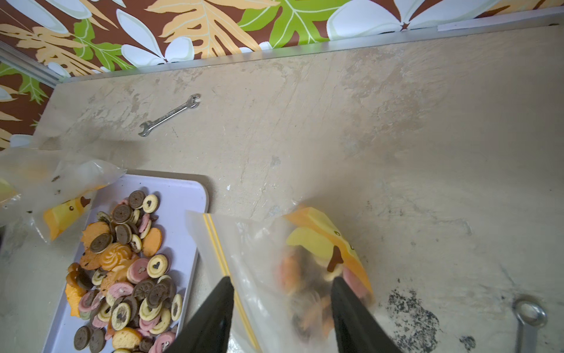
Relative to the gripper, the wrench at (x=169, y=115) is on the left.
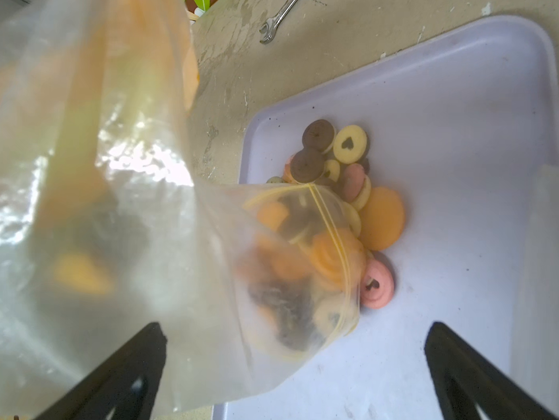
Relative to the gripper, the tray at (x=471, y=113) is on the right.
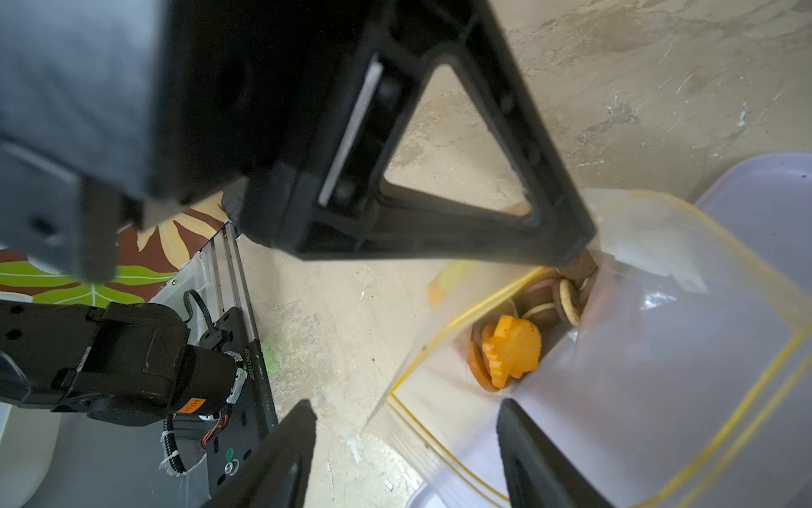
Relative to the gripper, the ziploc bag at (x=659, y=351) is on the right.
